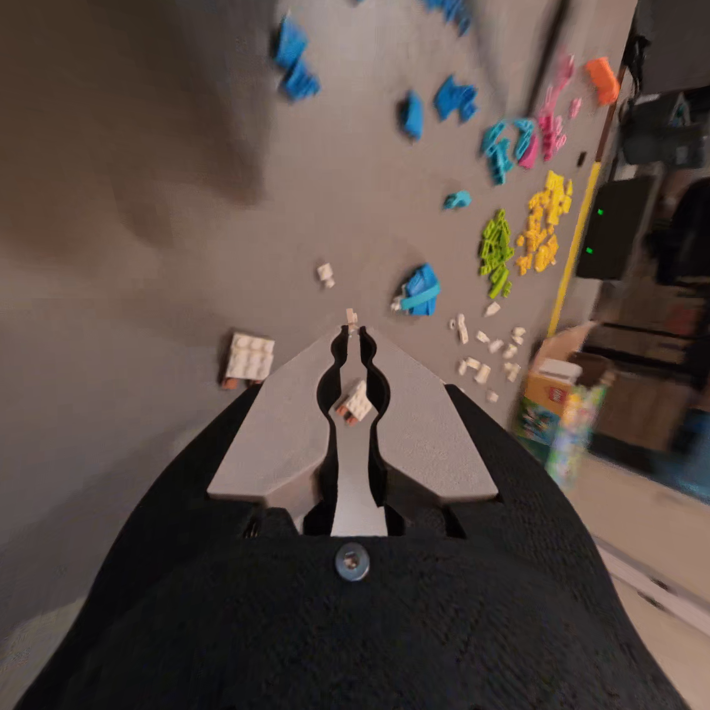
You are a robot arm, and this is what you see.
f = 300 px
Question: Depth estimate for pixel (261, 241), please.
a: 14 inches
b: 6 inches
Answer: b

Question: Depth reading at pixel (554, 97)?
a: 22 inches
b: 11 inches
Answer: b

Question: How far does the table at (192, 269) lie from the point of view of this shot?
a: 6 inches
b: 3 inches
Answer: a

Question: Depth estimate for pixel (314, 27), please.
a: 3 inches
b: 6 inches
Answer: b

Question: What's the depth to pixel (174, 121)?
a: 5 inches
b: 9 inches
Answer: a

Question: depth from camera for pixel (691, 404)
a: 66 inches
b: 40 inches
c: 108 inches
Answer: c

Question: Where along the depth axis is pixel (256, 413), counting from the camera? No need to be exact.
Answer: 3 inches

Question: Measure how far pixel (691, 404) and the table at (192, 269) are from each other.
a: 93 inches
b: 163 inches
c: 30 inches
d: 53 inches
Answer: b

